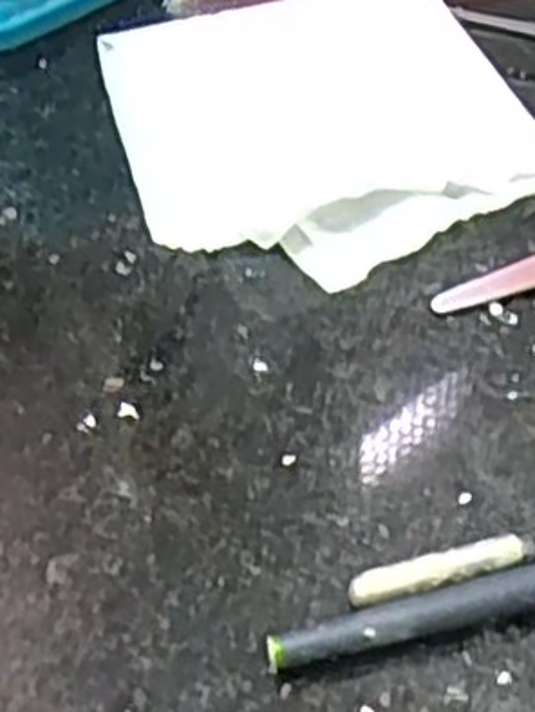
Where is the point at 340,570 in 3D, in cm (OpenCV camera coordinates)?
(1.2, 3.5, 19.5)

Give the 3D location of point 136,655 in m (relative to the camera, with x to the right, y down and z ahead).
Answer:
(-0.021, 0.047, 0.188)

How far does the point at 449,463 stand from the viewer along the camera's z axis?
20.8 centimetres

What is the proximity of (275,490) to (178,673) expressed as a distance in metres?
0.04

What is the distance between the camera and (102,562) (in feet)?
0.65

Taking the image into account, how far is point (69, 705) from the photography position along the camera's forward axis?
18.3 cm

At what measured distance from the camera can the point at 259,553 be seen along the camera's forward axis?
0.650 ft

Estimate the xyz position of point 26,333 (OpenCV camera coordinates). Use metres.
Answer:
(-0.049, -0.005, 0.233)

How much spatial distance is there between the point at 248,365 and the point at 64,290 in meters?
0.04

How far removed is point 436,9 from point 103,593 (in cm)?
18.2

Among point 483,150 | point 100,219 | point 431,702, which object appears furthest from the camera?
point 483,150

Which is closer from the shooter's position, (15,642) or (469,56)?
(15,642)

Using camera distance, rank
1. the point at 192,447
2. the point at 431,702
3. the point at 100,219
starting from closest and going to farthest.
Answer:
the point at 431,702 < the point at 192,447 < the point at 100,219

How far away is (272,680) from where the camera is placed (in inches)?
7.20

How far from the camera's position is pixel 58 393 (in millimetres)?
223

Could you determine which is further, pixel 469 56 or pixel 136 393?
pixel 469 56

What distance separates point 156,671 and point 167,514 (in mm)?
28

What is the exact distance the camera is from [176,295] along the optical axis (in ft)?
0.78

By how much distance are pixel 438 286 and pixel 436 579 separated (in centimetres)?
6.9

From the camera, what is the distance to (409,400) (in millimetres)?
218

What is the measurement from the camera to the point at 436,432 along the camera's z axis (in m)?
0.21

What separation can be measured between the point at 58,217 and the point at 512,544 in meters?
0.13

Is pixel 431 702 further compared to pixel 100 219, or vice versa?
pixel 100 219
